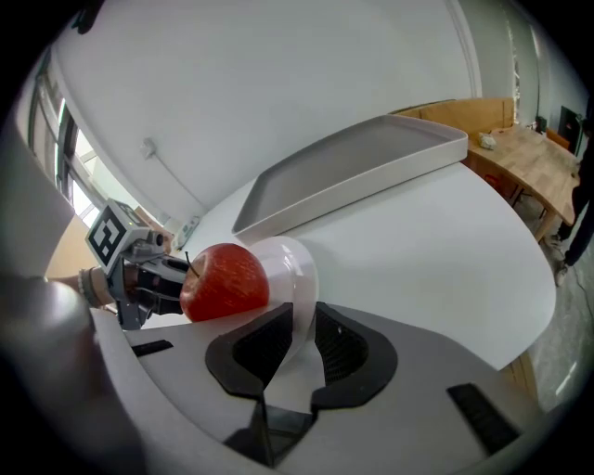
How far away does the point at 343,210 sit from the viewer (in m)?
0.17

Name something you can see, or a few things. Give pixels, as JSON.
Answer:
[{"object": "tray", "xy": [353, 176]}, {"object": "apple", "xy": [225, 281]}]

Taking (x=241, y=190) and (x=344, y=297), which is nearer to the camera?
(x=344, y=297)

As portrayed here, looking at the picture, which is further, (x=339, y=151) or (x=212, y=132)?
(x=212, y=132)

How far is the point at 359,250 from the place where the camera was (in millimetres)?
126

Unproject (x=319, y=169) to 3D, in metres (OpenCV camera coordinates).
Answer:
(0.033, -0.132, 0.256)

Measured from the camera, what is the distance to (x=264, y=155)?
590mm

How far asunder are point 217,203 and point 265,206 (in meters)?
0.64

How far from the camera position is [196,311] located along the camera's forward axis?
0.10 m

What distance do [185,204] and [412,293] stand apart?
1038 mm

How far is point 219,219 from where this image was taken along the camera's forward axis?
437 millimetres

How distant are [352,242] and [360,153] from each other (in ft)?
0.62

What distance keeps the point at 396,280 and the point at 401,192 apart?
4.21 inches

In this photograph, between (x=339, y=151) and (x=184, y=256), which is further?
(x=184, y=256)

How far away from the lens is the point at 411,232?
0.11m

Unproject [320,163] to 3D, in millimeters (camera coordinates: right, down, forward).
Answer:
(37, -152, 270)

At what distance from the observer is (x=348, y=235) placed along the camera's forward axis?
5.63 inches

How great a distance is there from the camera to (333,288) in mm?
115
